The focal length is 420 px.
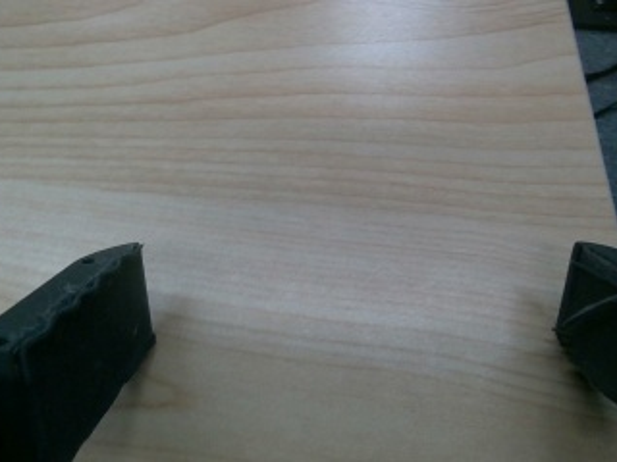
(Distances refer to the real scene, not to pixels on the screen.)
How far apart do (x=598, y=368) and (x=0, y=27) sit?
0.198 m

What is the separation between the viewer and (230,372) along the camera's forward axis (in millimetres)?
92

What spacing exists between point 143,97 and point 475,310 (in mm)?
113

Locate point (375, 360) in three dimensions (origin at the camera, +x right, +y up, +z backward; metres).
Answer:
(0.015, -0.029, -0.093)

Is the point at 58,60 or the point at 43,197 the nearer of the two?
the point at 43,197

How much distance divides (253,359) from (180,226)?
0.039 metres

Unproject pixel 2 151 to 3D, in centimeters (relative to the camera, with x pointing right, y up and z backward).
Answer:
(-8.8, 2.3, -12.1)

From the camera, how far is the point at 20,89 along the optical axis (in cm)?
13.2

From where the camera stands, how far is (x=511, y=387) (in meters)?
0.090

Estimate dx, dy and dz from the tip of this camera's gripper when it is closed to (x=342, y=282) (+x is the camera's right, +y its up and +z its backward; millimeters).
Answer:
(-3, -6, 11)

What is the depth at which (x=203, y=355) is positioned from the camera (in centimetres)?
9.4

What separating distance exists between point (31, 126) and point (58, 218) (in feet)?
0.117

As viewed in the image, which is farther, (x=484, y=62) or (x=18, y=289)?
(x=484, y=62)

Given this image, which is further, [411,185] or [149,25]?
[149,25]

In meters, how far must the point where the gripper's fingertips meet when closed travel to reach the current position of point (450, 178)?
0.035

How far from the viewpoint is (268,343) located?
0.095 m

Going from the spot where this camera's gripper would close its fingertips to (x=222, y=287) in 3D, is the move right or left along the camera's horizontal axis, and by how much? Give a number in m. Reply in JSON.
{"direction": "left", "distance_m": 0.032}

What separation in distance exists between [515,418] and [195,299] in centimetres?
7.5

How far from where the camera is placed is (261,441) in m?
0.086

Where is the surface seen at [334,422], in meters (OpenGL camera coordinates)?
(0.006, -0.040, -0.088)

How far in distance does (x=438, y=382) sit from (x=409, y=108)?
0.255 ft

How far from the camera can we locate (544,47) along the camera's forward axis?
0.136m

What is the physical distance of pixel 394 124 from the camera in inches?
4.82

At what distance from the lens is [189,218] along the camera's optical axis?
110mm

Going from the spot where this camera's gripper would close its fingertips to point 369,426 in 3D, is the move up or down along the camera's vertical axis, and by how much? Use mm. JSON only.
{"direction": "down", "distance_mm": 34}
